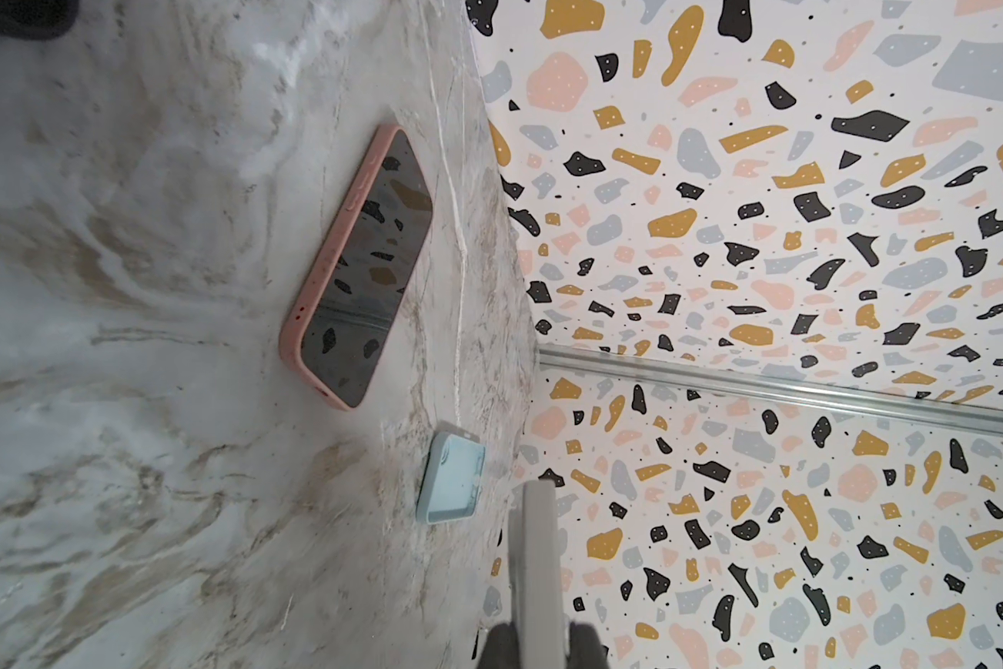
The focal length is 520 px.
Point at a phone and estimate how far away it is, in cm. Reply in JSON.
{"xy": [336, 329], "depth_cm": 26.8}
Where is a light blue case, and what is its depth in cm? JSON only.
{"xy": [439, 486], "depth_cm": 47.0}
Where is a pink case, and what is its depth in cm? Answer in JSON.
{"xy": [325, 261], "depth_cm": 25.8}
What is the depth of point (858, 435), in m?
0.839
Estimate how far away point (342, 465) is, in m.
0.312
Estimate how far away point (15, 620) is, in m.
0.150
